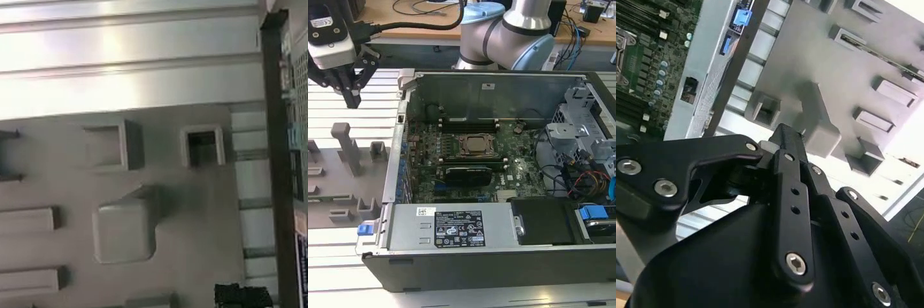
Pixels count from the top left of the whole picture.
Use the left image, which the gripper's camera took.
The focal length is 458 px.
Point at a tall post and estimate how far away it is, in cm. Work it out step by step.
Pixel: (125, 230)
Opposite edges: (121, 201), (126, 262)
Size in pixels = √((126 − 121)² + (262 − 201)²) = 61 px
Actual size ≈ 3.0 cm
Depth = focal length × actual size / size in pixels = 458 × 3.0 / 61 = 22.5 cm
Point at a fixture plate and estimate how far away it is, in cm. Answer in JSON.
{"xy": [76, 183], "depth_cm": 35.8}
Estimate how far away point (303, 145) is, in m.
0.306
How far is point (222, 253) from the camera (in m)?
0.359
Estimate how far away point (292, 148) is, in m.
0.340
